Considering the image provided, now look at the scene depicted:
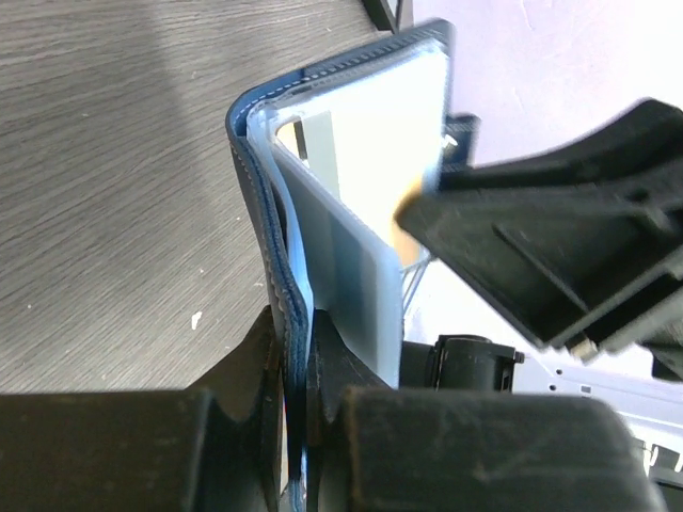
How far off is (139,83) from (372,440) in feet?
0.689

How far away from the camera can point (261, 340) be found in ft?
0.350

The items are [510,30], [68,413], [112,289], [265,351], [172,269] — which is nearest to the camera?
[68,413]

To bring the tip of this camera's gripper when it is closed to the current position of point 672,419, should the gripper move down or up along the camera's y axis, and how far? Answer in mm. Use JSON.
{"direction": "down", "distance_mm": 131}

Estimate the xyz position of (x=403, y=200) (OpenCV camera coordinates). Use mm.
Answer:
(24, -22, 186)

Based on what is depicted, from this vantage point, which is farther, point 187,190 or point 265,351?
point 187,190

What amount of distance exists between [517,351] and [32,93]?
469 mm

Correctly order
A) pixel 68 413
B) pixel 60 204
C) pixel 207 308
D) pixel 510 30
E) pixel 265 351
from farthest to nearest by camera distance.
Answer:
pixel 510 30
pixel 207 308
pixel 60 204
pixel 265 351
pixel 68 413

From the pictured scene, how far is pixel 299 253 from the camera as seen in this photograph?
0.117 metres

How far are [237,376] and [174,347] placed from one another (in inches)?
6.53

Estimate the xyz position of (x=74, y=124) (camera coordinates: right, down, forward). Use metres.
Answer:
(-0.105, -0.052, 0.171)

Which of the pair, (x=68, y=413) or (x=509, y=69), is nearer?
(x=68, y=413)

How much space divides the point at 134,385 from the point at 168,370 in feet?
0.074

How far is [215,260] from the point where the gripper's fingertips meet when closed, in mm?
128

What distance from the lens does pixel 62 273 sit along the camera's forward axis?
0.171 meters

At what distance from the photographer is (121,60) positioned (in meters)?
0.189

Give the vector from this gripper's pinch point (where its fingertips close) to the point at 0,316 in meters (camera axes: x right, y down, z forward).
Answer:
(-0.102, 0.002, 0.001)

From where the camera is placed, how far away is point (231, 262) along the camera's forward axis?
0.275m

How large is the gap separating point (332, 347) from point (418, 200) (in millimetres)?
96

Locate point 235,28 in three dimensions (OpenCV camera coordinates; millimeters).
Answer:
(-62, -132, 262)

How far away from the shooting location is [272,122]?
0.131m

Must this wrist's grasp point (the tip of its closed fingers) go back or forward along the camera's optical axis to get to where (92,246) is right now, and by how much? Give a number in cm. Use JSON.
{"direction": "forward", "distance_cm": 3.5}

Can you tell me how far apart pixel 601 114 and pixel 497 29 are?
17.2 centimetres

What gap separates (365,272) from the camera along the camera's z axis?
0.118m

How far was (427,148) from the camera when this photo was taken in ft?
0.574

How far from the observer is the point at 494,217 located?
0.605ft

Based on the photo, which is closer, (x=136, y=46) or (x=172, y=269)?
(x=136, y=46)
